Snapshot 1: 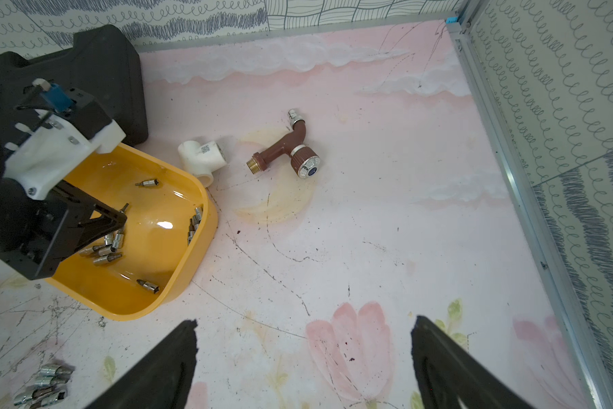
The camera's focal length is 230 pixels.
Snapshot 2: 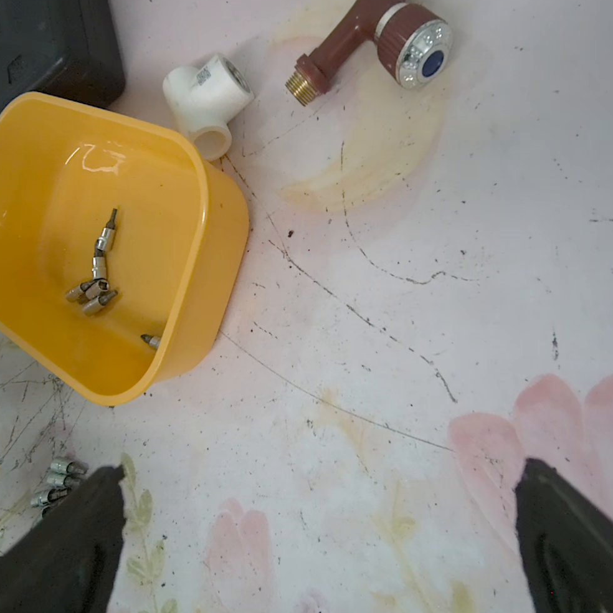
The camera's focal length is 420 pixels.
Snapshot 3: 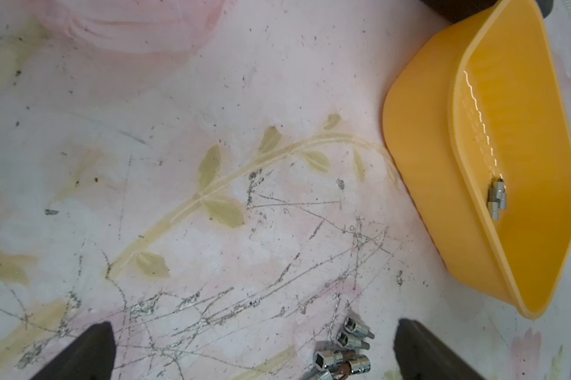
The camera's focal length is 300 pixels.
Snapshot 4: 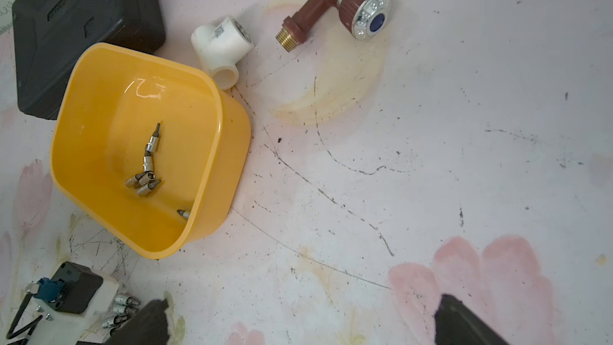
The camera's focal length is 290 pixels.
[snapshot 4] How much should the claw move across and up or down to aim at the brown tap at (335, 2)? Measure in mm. 30 millimetres right, then 84 millimetres up.
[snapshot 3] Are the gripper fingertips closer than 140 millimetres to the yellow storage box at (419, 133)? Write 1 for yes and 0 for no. 0
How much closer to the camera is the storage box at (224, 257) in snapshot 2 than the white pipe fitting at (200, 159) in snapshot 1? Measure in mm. 54 millimetres.
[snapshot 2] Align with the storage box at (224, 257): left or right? Left.
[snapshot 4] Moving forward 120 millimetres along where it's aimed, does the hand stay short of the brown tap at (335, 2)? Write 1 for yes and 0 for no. 1
